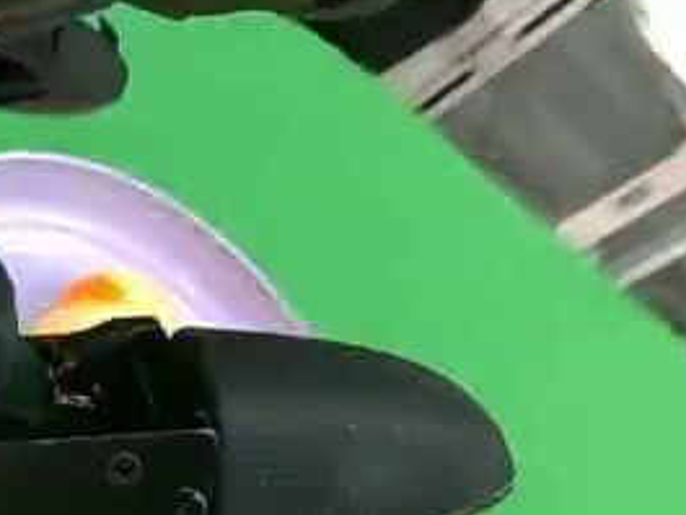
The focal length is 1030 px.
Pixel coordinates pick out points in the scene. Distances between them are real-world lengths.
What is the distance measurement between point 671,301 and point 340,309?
139.90 inches

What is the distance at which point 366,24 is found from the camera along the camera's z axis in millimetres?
1070

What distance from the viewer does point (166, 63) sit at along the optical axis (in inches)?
17.32

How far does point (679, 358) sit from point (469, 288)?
260mm

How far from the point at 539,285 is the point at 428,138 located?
10.9 centimetres

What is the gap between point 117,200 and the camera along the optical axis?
0.329 meters

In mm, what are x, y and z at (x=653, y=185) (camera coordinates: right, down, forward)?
(383, -92, 1334)

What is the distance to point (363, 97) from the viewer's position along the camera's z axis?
1.895 ft

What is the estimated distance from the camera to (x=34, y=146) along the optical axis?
1.132 ft

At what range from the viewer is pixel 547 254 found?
2.162ft

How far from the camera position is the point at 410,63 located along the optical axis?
1109mm

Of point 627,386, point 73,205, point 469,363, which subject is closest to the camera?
point 73,205

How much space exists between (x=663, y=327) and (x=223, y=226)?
443mm

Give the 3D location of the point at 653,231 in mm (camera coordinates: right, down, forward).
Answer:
(775, -67, 2699)

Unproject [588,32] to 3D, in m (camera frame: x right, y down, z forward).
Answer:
(0.916, -0.857, 3.989)

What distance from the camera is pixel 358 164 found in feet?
1.734

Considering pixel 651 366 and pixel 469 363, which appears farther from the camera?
pixel 651 366

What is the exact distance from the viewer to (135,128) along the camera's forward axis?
397mm

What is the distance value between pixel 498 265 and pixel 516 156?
2.444m

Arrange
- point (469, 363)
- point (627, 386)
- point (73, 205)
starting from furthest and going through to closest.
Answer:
point (627, 386), point (469, 363), point (73, 205)

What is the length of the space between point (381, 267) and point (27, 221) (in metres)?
0.213

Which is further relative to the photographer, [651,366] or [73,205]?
[651,366]
